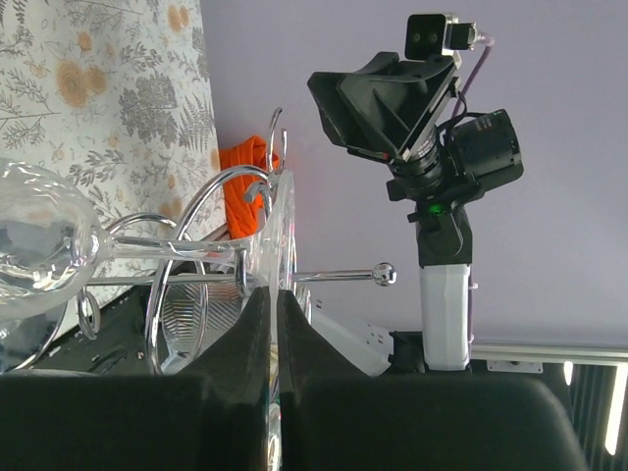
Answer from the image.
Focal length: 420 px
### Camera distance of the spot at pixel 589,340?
Approximately 88.6 cm

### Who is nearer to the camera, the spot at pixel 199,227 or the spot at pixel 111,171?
The spot at pixel 111,171

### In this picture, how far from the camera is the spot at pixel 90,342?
Approximately 42.6 cm

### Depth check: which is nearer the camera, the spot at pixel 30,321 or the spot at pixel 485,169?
The spot at pixel 30,321

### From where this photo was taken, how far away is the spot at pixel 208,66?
Approximately 82.5 cm

